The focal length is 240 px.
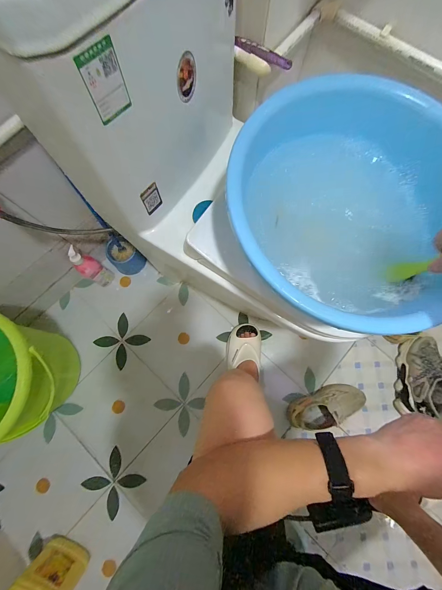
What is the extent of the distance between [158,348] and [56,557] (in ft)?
1.819

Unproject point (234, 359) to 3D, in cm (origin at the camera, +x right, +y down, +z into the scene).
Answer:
(4.2, 20.6, 76.8)

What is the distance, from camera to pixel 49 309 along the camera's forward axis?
811mm

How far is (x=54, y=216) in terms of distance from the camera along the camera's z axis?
648 millimetres

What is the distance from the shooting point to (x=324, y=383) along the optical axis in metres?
0.826

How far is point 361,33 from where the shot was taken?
0.469 metres

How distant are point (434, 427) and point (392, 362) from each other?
0.622 meters

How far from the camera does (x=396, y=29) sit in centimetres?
50.0

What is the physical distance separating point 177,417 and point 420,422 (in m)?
0.662

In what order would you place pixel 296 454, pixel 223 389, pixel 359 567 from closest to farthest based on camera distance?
1. pixel 296 454
2. pixel 223 389
3. pixel 359 567

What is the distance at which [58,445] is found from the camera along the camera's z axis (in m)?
0.754

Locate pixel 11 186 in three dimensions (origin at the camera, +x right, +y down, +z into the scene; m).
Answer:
(-0.437, -0.227, 0.502)

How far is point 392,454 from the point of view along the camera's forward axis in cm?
28.2

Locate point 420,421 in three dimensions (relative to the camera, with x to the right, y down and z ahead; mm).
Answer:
(255, 161, 306)

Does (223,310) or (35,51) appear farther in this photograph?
(223,310)

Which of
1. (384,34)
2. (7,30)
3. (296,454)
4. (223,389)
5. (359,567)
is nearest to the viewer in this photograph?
(7,30)

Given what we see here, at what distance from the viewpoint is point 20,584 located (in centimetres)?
54.3

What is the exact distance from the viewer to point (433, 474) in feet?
0.865

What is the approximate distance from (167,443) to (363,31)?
1.118 meters

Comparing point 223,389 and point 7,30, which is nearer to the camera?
point 7,30

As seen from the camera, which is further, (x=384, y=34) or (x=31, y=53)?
(x=384, y=34)

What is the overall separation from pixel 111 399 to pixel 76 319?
0.345m

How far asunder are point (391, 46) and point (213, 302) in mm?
736
